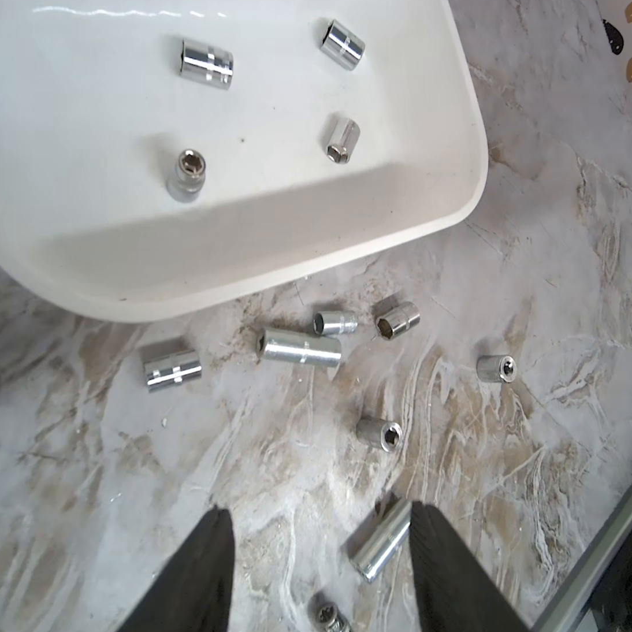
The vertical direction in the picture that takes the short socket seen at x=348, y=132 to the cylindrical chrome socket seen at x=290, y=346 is down.
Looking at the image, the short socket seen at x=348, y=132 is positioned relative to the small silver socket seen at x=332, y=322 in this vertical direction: up.
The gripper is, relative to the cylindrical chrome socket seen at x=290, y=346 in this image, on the right.
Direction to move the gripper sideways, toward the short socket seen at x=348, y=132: right.
